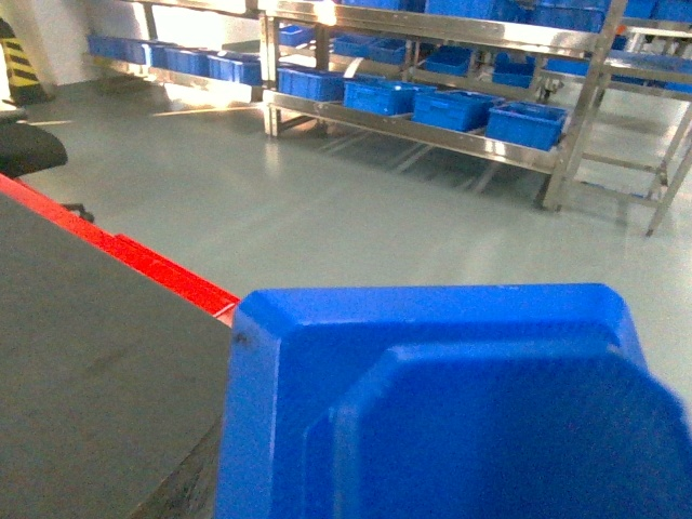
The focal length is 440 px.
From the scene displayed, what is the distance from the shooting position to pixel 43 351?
0.387m

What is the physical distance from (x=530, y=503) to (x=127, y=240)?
634mm

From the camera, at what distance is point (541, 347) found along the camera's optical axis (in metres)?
0.059

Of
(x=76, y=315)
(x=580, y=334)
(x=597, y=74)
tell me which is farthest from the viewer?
(x=597, y=74)

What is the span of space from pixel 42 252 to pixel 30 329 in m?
0.131

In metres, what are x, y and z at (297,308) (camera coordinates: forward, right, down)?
(0.076, -0.010, 0.007)

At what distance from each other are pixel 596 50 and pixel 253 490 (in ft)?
8.413

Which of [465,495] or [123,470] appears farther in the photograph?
[123,470]

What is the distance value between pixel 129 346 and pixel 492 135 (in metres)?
2.394

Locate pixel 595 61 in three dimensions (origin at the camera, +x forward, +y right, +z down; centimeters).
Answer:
(209.3, 115.9, -101.6)

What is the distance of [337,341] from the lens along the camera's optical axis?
7.2 cm

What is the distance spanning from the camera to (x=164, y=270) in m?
0.562

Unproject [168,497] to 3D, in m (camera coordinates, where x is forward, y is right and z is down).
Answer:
(0.291, -0.125, 0.152)

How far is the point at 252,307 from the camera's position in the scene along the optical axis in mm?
79

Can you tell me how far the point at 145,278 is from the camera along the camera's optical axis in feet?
1.586

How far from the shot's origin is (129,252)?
0.573 meters

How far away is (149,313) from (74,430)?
0.145 m

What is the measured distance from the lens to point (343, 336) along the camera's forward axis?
0.072m

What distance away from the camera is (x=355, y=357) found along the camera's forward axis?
0.072 metres

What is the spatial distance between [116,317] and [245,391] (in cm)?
41.4

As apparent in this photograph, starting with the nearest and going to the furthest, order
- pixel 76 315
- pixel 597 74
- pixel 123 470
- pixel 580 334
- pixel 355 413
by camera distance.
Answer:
pixel 355 413 → pixel 580 334 → pixel 123 470 → pixel 76 315 → pixel 597 74

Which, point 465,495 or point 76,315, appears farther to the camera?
point 76,315
